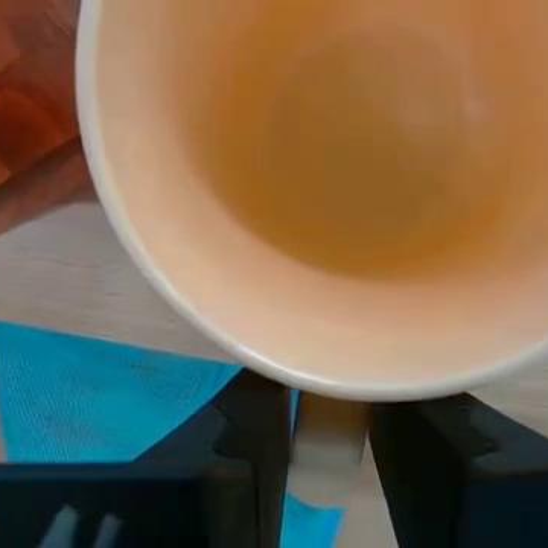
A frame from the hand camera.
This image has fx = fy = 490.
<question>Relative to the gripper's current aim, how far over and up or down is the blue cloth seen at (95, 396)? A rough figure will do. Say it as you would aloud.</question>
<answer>Left four inches, down three inches</answer>
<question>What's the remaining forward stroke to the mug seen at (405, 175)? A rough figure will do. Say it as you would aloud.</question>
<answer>Two inches</answer>
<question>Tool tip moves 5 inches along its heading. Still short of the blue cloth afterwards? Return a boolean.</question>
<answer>False</answer>
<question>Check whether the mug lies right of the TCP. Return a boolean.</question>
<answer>True</answer>
